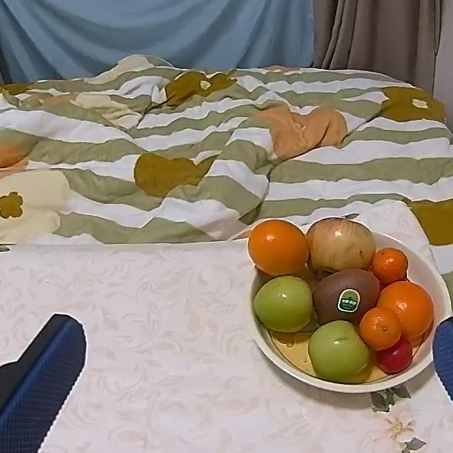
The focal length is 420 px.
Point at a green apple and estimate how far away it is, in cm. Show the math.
Position in the image: (283, 301)
Edges: (253, 304), (312, 304)
Apparent size = 312 - 253 = 59 px
Actual size: about 5.2 cm
Distance from the camera = focal length * actual size / apparent size = 420 * 5.2 / 59 = 37.0 cm
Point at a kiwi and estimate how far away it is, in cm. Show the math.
Position in the image: (343, 295)
Edges: (313, 296), (378, 296)
Apparent size = 378 - 313 = 65 px
Actual size: about 5.9 cm
Distance from the camera = focal length * actual size / apparent size = 420 * 5.9 / 65 = 38.1 cm
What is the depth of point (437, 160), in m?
0.885
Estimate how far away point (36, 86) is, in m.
1.300
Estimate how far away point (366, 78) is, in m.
1.276
